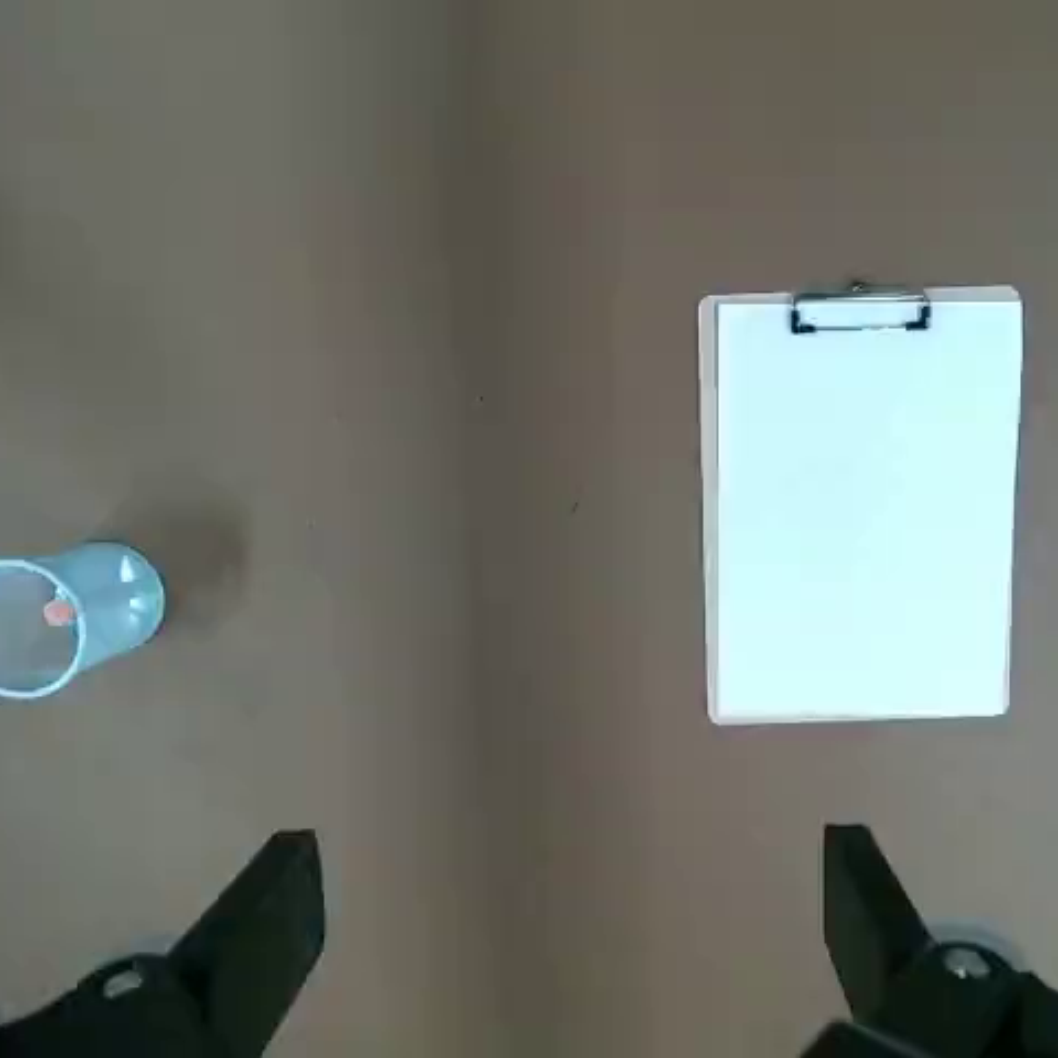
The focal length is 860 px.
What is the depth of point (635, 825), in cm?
64.5
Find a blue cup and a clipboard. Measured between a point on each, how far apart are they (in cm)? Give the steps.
Blue cup: at (29, 622), depth ≈ 57.6 cm
Clipboard: at (860, 402), depth ≈ 59.9 cm
Offset in the image plane ≈ 59.1 cm
Depth offset = 59.9 - 57.6 = 2.3 cm
Straight-line distance = √(offset in the image plane² + depth offset²) = √(59.1² + 2.3²) = 59.1 cm
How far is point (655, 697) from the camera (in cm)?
63.0
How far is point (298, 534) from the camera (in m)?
0.618
